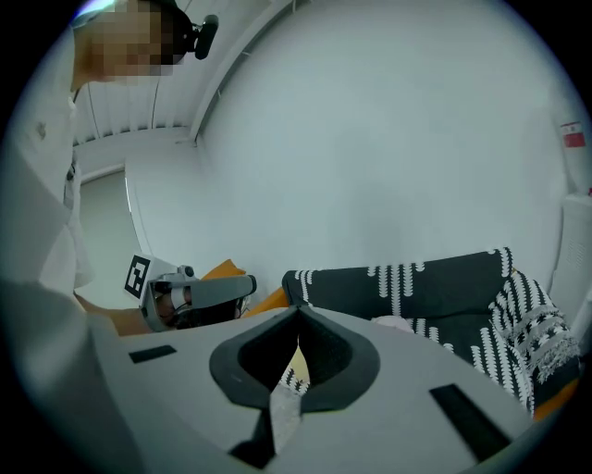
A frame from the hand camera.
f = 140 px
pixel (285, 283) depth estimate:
1.2 m.
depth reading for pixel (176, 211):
1.3 m.
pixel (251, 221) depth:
1.3 m.
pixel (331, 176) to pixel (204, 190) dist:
1.6 m.
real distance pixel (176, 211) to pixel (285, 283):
1.5 m.
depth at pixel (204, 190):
1.6 m.
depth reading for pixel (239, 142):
1.1 m.
